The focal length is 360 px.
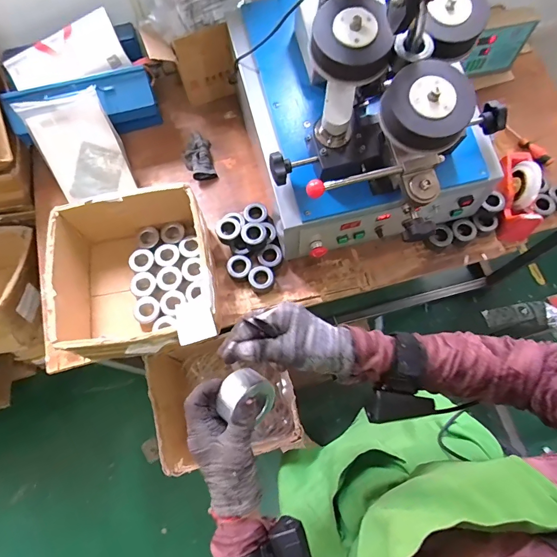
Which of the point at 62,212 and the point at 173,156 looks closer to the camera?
the point at 62,212

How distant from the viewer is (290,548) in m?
0.35

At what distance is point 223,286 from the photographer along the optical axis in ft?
2.96

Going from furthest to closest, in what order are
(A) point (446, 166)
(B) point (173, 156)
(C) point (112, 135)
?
(B) point (173, 156), (C) point (112, 135), (A) point (446, 166)

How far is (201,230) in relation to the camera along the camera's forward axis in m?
0.79

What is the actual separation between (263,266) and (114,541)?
1.18 meters

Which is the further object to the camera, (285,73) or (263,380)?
(285,73)

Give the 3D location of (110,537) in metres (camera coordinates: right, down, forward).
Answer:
(-0.607, 0.935, 1.270)

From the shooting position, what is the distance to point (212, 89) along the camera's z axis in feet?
3.45

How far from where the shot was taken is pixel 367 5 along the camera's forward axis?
607 millimetres

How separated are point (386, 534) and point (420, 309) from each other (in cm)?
140.7

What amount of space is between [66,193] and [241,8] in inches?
25.14

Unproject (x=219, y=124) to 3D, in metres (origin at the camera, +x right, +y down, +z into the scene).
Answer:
(-0.176, -0.450, 1.085)

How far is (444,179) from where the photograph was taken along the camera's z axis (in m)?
0.84

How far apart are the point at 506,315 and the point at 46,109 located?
1267 mm

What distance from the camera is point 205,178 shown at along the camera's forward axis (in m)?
1.02

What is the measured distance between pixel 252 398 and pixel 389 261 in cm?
65.4

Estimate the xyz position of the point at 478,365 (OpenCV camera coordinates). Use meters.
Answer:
(0.202, 0.088, 0.370)

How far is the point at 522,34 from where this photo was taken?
39.03 inches

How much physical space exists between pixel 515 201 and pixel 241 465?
924 millimetres

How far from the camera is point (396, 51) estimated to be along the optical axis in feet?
1.95

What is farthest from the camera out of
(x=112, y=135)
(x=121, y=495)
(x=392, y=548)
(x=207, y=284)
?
(x=121, y=495)
